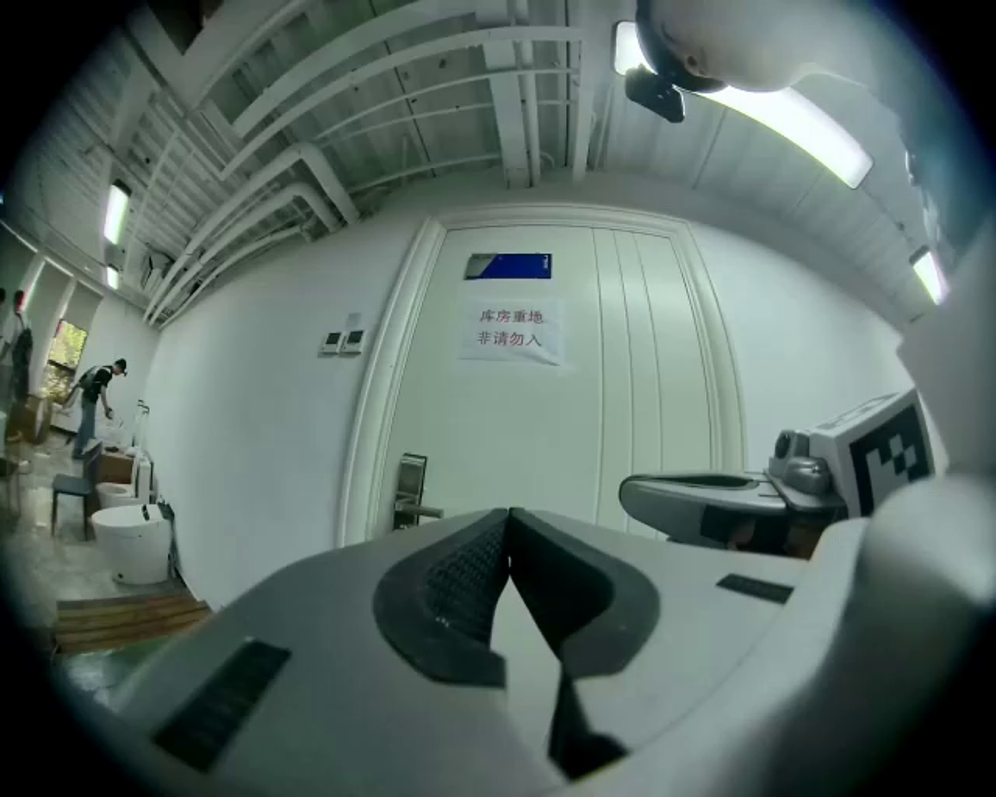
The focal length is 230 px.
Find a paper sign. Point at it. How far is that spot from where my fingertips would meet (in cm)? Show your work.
Where the fingertips would meet: pixel (517, 503), depth ≈ 11.0 cm
Paper sign: pixel (514, 330), depth ≈ 65.1 cm
Ahead = object depth − fingertip depth = 65.1 − 11.0 = 54.1 cm
Right of the fingertips ≈ 2.9 cm
Down from the fingertips ≈ -23.6 cm
Straight-line distance = √(ahead² + right² + down²) = √(54.1² + 2.9² + (-23.6)²) = 59.1 cm
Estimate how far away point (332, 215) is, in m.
0.913
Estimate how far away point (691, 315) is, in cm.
59.4
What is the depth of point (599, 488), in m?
0.507
